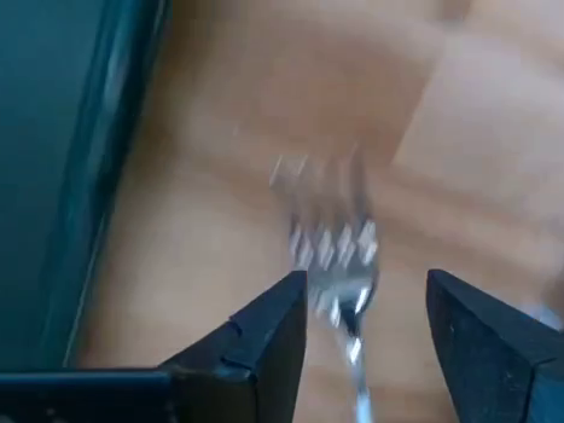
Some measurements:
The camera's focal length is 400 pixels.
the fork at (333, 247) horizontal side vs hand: left
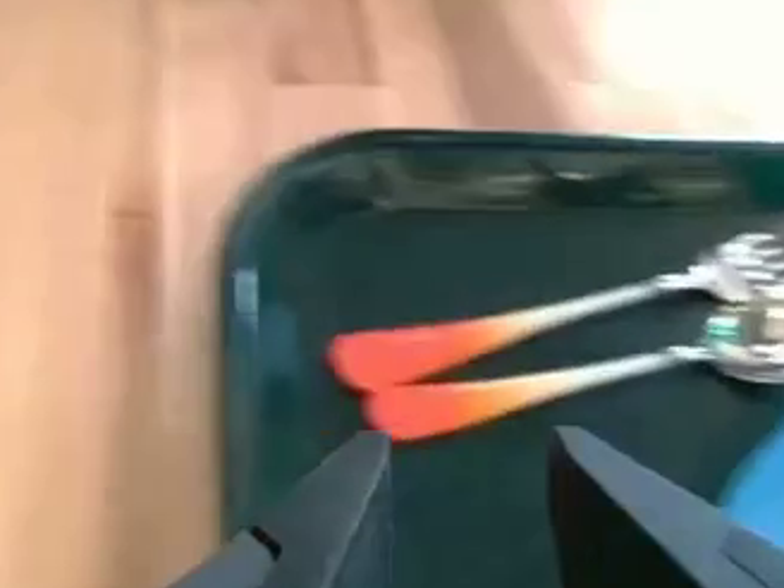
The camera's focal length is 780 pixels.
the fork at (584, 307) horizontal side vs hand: right
